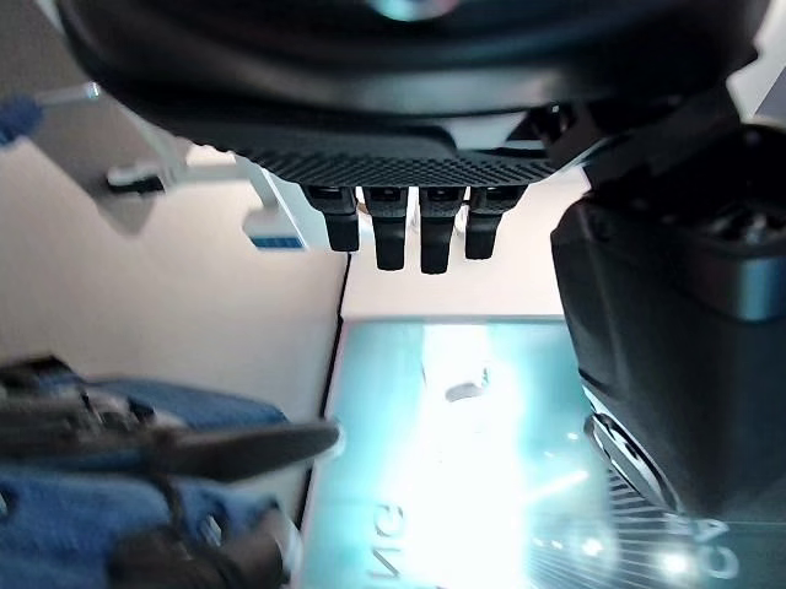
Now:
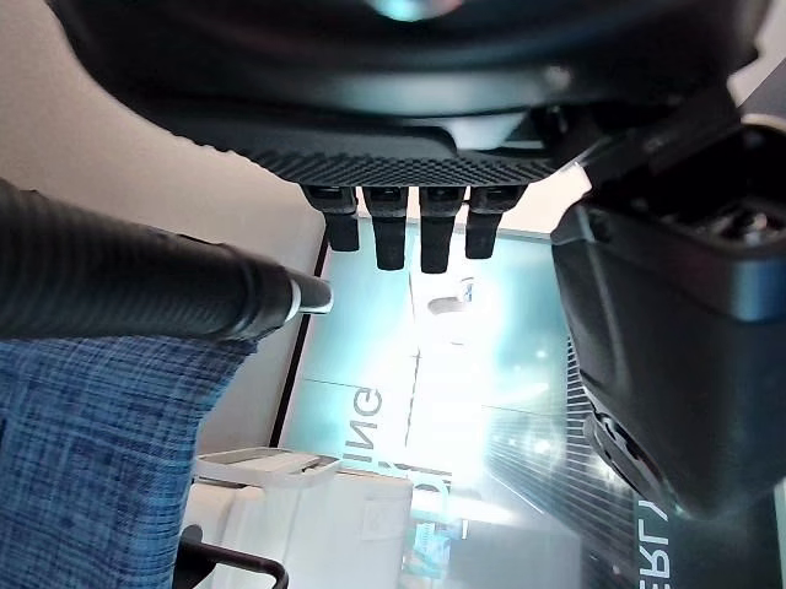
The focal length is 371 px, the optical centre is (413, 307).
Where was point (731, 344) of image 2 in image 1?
on the gripper
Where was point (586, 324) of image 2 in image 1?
on the gripper
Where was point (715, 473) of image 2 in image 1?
on the gripper
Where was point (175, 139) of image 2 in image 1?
[187, 277]
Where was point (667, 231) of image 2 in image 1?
on the gripper
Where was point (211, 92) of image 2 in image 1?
on the gripper
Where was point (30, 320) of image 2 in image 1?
on the gripper
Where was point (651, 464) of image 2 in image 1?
on the gripper
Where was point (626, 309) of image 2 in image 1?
on the gripper
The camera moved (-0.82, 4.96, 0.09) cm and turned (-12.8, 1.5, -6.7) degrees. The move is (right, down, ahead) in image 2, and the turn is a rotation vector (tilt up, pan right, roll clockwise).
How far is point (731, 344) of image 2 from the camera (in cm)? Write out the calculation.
In image 1: it moves with the camera, so can't triangulate
Depth by eye ≈ 6.2 cm
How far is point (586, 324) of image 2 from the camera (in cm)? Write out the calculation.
In image 1: it moves with the camera, so can't triangulate
Depth by eye ≈ 8.5 cm
